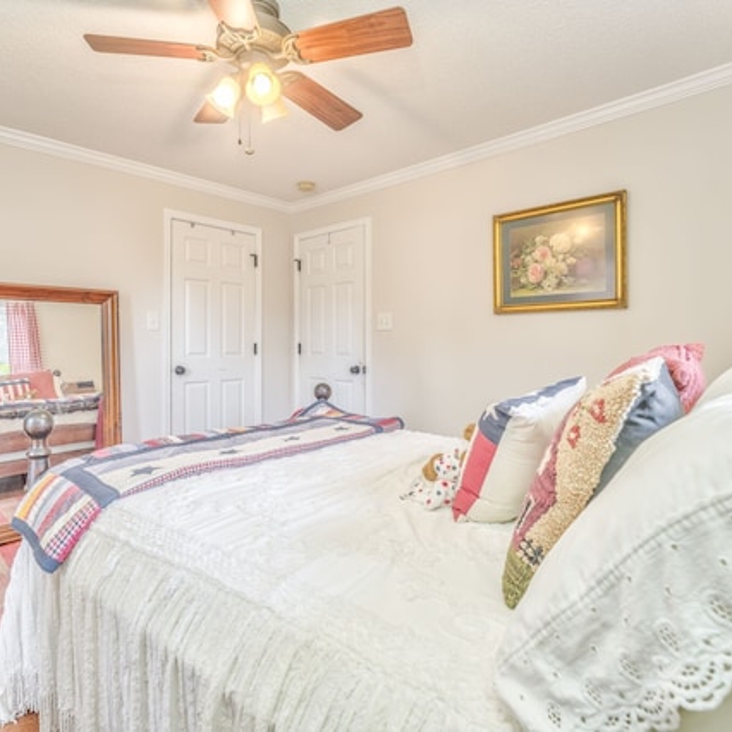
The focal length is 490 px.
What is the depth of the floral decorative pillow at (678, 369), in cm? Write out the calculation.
Edges: (608, 376), (704, 376)
True span ≈ 21.1 cm
Apparent span = 704 - 608 = 96 px
Distance from the camera = focal length × true span / apparent span = 490 × 21.1 / 96 = 107.7 cm
